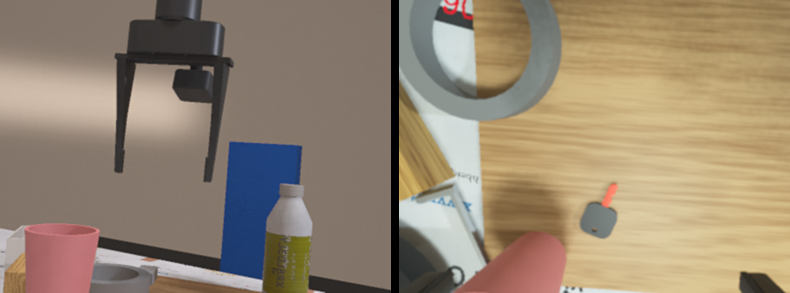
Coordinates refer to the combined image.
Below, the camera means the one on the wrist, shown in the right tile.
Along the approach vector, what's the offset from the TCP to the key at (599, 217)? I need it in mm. ~148 mm
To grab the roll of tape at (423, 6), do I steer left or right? Left
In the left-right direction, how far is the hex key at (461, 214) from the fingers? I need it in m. 0.119 m to the left
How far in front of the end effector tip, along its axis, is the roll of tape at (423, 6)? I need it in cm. ~13.5 cm
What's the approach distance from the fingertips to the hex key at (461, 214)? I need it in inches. ~5.8 in
